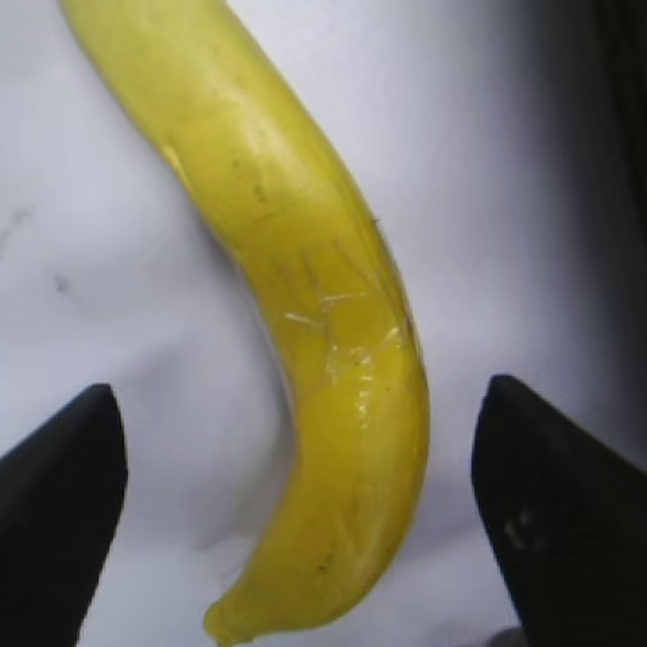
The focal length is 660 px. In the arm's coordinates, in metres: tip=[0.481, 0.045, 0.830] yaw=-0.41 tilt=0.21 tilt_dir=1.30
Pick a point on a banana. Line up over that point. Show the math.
Banana: pixel (309, 309)
Spot straight below the gripper: (304, 420)
Error right in the picture ≈ 0.001 m
Error up in the picture ≈ 0.022 m
Picture right, in the arm's axes = (cos(yaw), sin(yaw)) = (cos(-0.41), sin(-0.41)) = (0.917, -0.399)
Picture up, in the arm's axes = (-sin(yaw), cos(yaw)) = (0.399, 0.917)
Move = error right * picture right + error up * picture up = 0.001 * (0.917, -0.399) + 0.022 * (0.399, 0.917) = (0.010, 0.020) m
Goal = tip + move = (0.481, 0.045) + (0.010, 0.020) = (0.491, 0.065) m
Distance to move = sqrt(0.010^2 + 0.020^2) = 0.022 m
Lined up before moving (within 0.02 m)? 0.022 >= 0.02, so no
